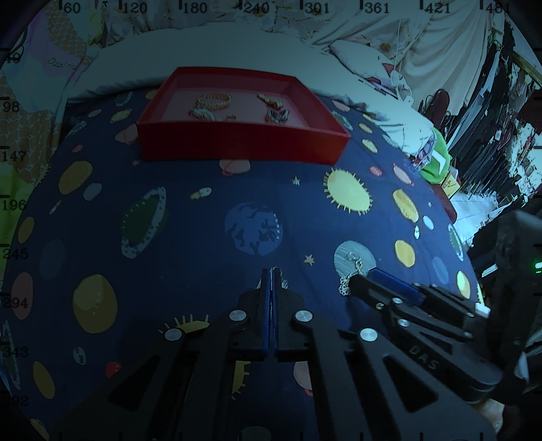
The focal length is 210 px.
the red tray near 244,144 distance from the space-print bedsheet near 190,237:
11.5 cm.
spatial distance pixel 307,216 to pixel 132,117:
30.0 cm.
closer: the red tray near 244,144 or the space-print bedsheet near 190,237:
The space-print bedsheet.
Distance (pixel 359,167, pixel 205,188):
22.2 cm.
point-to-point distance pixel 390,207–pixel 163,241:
27.3 cm.
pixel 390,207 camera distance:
25.2 cm.
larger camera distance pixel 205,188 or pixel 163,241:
Pixel 205,188.
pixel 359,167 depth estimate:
28.6 cm.
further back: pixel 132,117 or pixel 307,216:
Pixel 132,117.
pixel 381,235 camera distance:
21.7 cm.
